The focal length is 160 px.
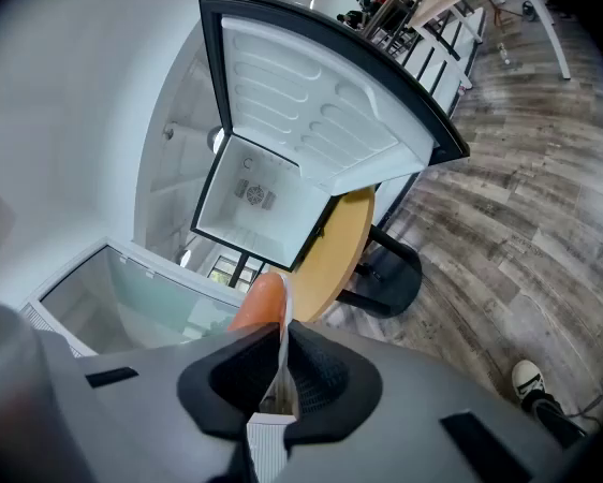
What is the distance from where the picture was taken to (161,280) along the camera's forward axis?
48.30 inches

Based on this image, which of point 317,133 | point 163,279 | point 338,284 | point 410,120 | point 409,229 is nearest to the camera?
point 410,120

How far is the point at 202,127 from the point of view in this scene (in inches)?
108.51

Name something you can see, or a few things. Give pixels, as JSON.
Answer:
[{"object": "sausage", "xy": [260, 301]}]

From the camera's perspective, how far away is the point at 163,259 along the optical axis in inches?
50.30

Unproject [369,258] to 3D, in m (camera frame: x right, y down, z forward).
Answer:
(0.589, 0.142, 1.355)

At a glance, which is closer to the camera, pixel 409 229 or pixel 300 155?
pixel 300 155

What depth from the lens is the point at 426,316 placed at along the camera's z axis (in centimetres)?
74.3

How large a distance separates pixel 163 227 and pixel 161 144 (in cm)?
195.7

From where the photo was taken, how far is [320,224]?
0.646 m

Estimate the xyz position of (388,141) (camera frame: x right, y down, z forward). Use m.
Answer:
(0.169, -0.189, 0.264)

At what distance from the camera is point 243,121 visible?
366 mm

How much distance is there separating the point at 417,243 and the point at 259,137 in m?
1.121

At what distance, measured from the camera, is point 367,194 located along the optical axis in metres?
0.473

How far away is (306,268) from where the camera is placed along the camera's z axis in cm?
64.8

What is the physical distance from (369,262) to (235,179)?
1.190 m

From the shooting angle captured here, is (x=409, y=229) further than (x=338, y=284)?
Yes

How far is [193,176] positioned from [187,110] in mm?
1582
